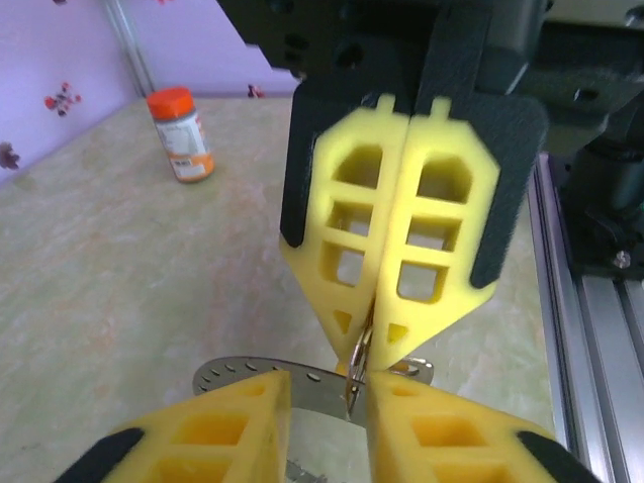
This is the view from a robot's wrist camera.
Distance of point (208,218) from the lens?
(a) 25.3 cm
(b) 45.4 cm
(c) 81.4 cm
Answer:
b
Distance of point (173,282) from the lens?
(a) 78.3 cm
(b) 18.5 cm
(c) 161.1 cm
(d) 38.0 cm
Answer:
d
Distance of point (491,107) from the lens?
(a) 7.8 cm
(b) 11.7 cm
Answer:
a
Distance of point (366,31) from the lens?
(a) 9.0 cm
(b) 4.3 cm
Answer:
a
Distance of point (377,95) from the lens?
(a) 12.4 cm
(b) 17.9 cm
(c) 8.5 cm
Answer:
c
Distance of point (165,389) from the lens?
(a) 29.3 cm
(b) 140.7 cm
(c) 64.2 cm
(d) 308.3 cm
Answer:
a
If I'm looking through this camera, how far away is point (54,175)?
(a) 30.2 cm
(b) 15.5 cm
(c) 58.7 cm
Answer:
c
